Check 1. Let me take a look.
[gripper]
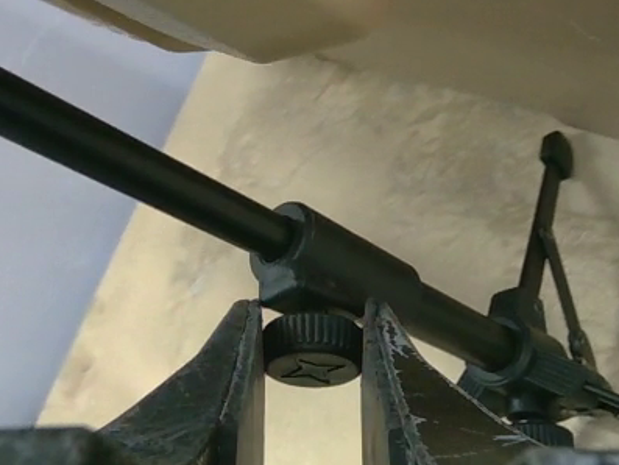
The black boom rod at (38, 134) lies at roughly 13 centimeters from the camera.
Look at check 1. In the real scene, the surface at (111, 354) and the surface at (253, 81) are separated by 24 centimeters, point to point.
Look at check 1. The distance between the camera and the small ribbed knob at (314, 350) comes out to 13 centimeters.
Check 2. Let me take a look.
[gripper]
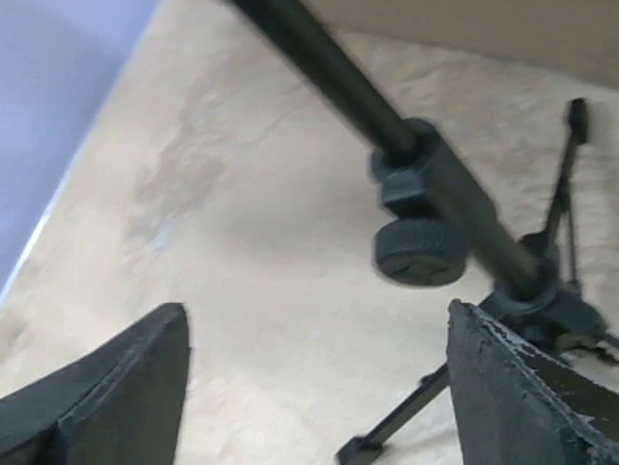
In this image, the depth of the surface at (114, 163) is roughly 54 centimeters.
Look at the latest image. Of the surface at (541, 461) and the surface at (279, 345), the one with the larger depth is the surface at (279, 345).
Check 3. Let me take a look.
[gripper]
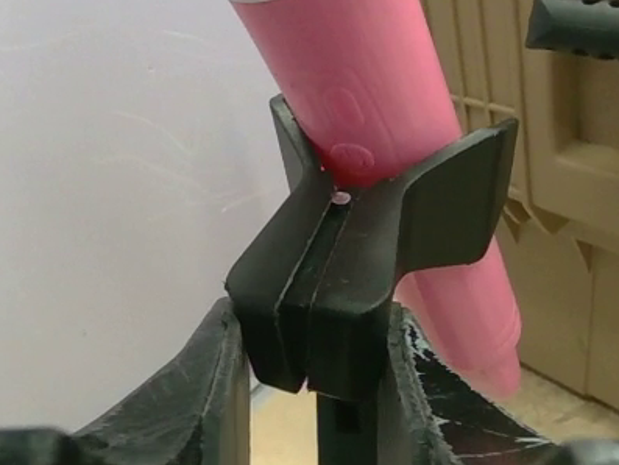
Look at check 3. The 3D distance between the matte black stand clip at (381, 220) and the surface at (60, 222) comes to 36 centimeters.
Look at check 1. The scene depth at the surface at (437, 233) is 33 centimeters.
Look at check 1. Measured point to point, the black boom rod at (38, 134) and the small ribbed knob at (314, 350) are 7 centimeters apart.
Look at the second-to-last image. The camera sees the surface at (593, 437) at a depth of 8 centimeters.
